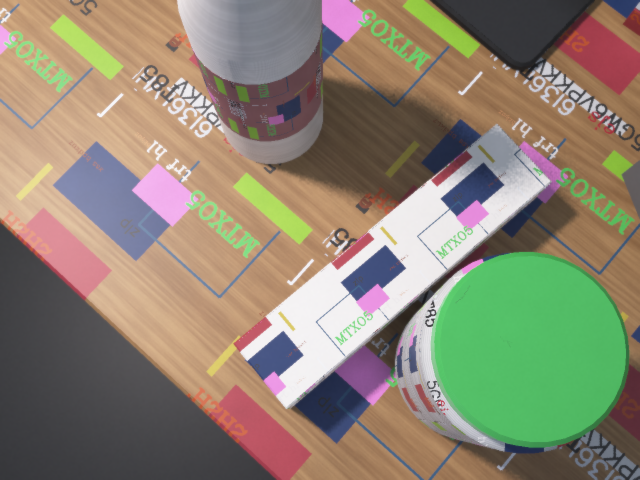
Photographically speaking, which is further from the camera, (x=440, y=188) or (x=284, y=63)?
(x=440, y=188)

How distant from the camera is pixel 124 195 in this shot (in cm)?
45.2

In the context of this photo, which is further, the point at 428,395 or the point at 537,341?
the point at 428,395

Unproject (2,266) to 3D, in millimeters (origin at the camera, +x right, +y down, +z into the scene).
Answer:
(-429, 36, 1064)

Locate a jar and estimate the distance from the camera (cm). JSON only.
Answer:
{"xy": [515, 354], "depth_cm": 28.9}

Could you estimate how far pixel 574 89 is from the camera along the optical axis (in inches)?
18.24

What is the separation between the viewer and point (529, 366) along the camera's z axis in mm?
288

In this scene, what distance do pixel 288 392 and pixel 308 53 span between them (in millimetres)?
164

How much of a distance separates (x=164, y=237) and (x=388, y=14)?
7.42 inches

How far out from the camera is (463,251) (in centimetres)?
40.4

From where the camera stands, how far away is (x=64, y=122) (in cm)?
46.2

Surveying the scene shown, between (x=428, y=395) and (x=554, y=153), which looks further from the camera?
(x=554, y=153)

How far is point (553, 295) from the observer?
294 mm

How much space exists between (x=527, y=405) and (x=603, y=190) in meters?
0.21

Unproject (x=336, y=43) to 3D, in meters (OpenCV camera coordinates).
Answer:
(0.010, -0.117, 0.471)

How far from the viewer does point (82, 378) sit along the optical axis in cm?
103.2

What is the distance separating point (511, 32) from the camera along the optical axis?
0.46 meters

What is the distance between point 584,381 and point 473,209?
140mm
